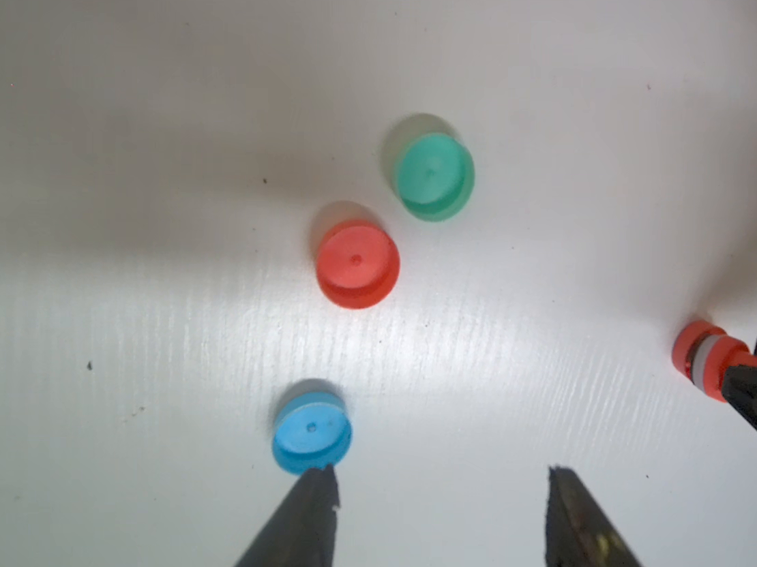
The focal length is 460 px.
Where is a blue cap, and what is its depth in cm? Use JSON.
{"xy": [311, 434], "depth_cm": 15.8}
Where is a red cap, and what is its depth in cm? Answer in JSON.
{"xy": [355, 264], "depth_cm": 14.8}
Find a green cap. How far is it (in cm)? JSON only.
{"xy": [434, 175], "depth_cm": 15.0}
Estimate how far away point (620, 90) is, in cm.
16.8
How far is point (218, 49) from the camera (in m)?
0.123
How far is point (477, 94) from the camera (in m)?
0.150
